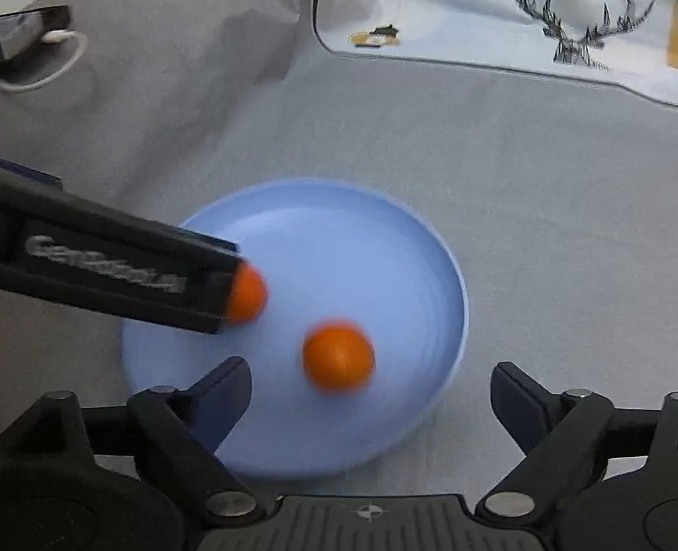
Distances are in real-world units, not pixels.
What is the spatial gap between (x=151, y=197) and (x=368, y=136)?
187mm

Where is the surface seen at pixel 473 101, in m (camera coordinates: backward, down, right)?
(-0.415, -0.165, 0.127)

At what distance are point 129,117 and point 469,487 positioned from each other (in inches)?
12.54

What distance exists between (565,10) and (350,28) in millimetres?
268

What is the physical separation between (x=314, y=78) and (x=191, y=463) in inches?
17.90

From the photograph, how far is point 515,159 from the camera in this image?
0.363 metres

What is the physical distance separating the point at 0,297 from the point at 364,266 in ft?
0.747

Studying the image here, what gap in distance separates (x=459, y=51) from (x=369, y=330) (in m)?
0.371

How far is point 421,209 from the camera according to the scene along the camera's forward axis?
1.108 feet

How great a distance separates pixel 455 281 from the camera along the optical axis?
263 mm

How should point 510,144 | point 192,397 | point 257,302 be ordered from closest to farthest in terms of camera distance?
point 192,397, point 257,302, point 510,144

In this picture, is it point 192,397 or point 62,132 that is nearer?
point 192,397

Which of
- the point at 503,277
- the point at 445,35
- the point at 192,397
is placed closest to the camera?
the point at 192,397

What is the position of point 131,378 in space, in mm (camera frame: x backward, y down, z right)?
(-239, 57, -114)

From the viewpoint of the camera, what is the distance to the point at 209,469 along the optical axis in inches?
2.68

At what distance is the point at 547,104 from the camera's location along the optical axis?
0.405 meters

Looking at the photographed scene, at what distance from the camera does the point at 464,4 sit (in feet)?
1.652

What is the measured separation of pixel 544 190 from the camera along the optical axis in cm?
33.8

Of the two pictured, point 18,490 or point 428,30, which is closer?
point 18,490

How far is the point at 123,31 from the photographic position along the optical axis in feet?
0.963

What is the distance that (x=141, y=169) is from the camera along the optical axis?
31.7cm

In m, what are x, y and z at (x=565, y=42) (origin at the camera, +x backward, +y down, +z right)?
(-0.470, -0.279, 0.269)

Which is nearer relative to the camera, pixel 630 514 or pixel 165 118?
pixel 630 514
